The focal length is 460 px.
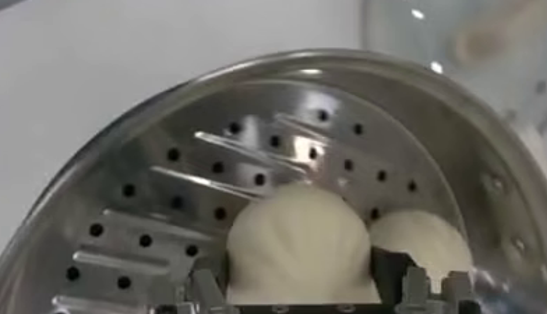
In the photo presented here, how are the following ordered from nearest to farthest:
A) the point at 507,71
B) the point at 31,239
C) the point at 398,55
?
the point at 31,239 → the point at 398,55 → the point at 507,71

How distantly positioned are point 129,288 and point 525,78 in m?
0.483

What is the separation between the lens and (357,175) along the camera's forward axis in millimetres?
282

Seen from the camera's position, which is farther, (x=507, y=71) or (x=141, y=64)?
(x=507, y=71)

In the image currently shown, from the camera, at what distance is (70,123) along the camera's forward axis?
36.1 centimetres

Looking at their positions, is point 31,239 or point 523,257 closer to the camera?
point 31,239

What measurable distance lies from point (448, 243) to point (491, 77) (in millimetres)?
305

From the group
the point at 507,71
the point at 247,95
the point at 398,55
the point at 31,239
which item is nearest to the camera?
the point at 31,239

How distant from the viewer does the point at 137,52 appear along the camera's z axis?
1.237 ft

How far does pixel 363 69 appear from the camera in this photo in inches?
8.05

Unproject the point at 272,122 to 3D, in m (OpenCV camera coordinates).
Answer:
(0.000, -0.020, 0.259)

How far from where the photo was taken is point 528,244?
10.33 inches

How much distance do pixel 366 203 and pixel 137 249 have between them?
0.451 ft

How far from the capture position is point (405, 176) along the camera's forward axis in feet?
0.965

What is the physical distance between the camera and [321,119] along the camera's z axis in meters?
0.271

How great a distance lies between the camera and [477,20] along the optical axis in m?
0.483

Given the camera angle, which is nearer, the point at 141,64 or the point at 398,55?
the point at 141,64

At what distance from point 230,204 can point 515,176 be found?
6.10 inches

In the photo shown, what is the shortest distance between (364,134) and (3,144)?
0.266 m

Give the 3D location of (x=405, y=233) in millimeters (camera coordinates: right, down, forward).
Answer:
(76, 44, 264)

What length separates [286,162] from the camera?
0.264 meters

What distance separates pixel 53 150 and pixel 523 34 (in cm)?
43.9

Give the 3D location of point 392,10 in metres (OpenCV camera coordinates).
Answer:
(0.119, -0.146, 0.454)
